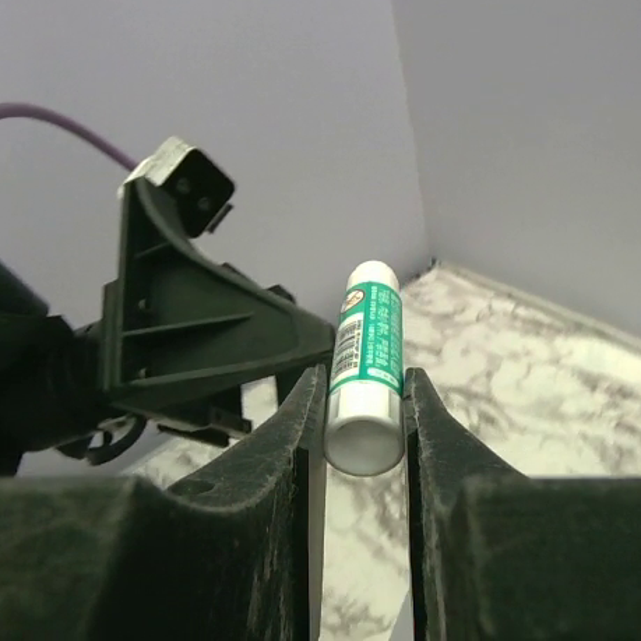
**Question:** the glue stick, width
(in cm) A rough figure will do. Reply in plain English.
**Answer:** That'd be about 2 cm.

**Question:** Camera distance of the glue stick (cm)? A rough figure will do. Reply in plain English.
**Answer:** Looks like 12 cm.

